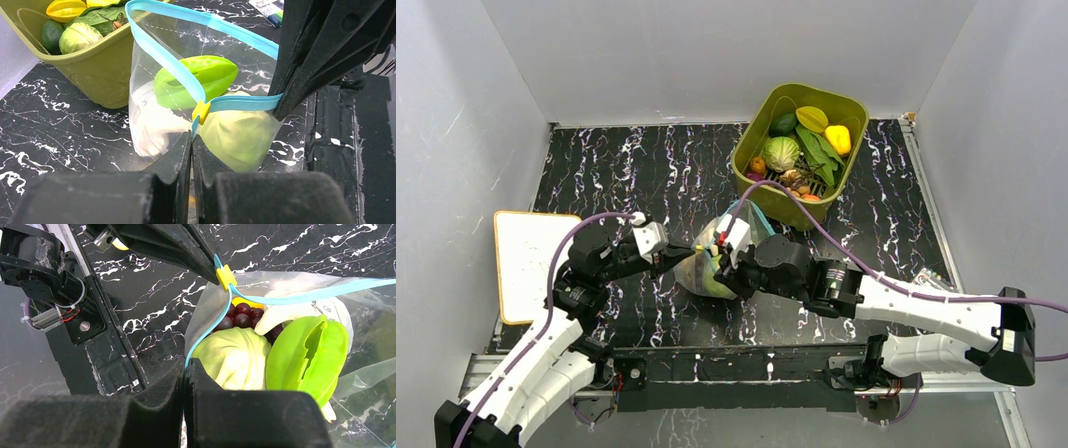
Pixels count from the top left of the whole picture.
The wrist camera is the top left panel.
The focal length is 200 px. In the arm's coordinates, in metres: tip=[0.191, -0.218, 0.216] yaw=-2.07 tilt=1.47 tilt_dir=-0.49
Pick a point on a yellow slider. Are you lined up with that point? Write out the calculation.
Yellow slider: at (201, 111)
Spot straight below the gripper: (191, 139)
Offset right in the image ≈ 0.008 m
Offset up in the image ≈ 0.008 m
Image right, in the arm's axes = (cos(yaw), sin(yaw)) = (cos(-2.07), sin(-2.07)) = (-0.479, -0.878)
Image up, in the arm's axes = (-sin(yaw), cos(yaw)) = (0.878, -0.479)
Move = offset right × image right + offset up × image up = 0.008 × (-0.479, -0.878) + 0.008 × (0.878, -0.479) = (0.003, -0.011) m
Goal = tip + move = (0.191, -0.218) + (0.003, -0.011) = (0.194, -0.229) m
Distance to move = √(0.003² + (-0.011)²) = 0.011 m
Lined up (within 0.02 m)? 0.011 < 0.02, so yes
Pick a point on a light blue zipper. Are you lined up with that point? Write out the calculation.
Light blue zipper: at (158, 51)
Spot straight below the gripper: (191, 139)
Offset right in the image ≈ -0.024 m
Offset up in the image ≈ 0.063 m
Image right, in the arm's axes = (cos(yaw), sin(yaw)) = (cos(-2.07), sin(-2.07)) = (-0.479, -0.878)
Image up, in the arm's axes = (-sin(yaw), cos(yaw)) = (0.878, -0.479)
Move = offset right × image right + offset up × image up = -0.024 × (-0.479, -0.878) + 0.063 × (0.878, -0.479) = (0.067, -0.009) m
Goal = tip + move = (0.191, -0.218) + (0.067, -0.009) = (0.258, -0.227) m
Distance to move = √(0.067² + (-0.009)²) = 0.068 m
Lined up (within 0.02 m)? 0.068 ≥ 0.02, so no
